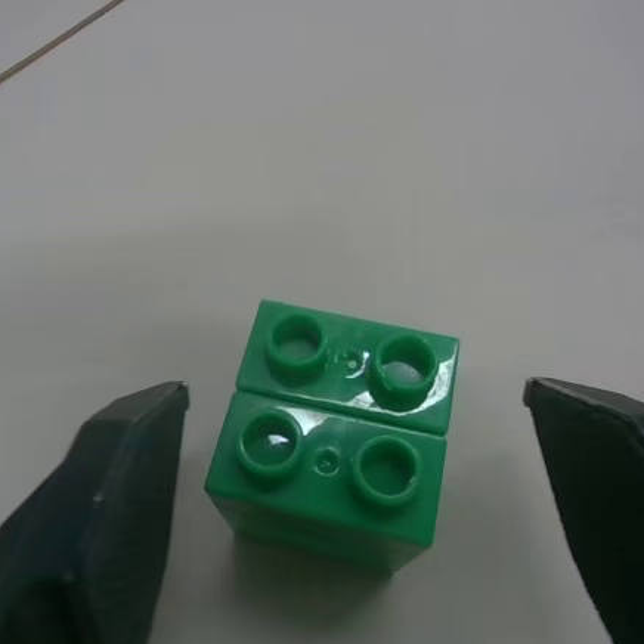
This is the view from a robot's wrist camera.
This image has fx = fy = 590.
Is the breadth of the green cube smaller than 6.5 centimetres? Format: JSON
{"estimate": true}
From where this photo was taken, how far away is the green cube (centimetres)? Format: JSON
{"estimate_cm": 8.5}
